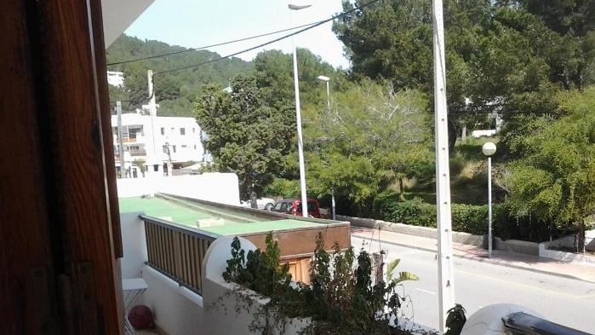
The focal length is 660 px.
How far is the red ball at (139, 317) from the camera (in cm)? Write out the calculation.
Edges: (128, 317), (154, 317)
Actual span: about 29.8 cm
Span in the image = 154 - 128 = 26 px
Distance = focal length * actual span / span in the image = 660 * 29.8 / 26 = 756.5 cm
